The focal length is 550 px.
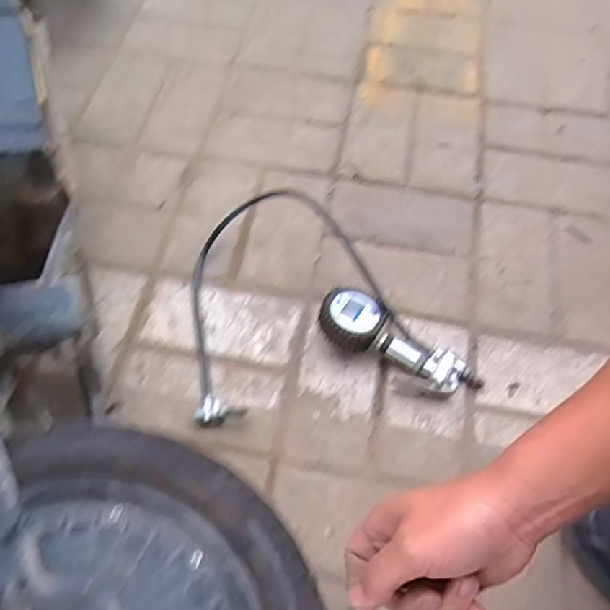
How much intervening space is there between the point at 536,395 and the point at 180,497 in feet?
1.351

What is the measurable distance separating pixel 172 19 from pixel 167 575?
86.5 centimetres

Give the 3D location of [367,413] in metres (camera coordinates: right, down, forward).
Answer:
(0.068, 0.119, 0.598)

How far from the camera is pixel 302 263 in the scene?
0.688m

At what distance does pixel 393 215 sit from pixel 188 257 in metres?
0.274

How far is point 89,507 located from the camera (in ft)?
1.315

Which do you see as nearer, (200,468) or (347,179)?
(200,468)

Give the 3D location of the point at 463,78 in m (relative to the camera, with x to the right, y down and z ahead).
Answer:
(0.252, -0.362, 0.871)

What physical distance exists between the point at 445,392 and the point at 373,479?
0.122 meters

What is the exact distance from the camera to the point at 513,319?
0.655m

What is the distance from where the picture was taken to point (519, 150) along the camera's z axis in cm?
79.9

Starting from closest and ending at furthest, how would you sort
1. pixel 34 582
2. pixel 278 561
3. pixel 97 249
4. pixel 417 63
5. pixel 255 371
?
1. pixel 34 582
2. pixel 278 561
3. pixel 255 371
4. pixel 97 249
5. pixel 417 63

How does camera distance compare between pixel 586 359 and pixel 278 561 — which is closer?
pixel 278 561

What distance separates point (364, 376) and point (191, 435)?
200mm

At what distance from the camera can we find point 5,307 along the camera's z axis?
18.92 inches

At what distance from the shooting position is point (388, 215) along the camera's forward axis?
726 mm

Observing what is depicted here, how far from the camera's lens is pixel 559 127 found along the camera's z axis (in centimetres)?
79.9

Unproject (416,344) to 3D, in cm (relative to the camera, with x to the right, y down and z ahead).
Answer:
(12.7, 4.5, 62.1)

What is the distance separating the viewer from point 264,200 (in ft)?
2.293

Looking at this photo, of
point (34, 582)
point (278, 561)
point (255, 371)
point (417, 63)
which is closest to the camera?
point (34, 582)

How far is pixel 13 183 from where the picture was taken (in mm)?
517

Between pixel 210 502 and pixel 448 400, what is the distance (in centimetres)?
30.1
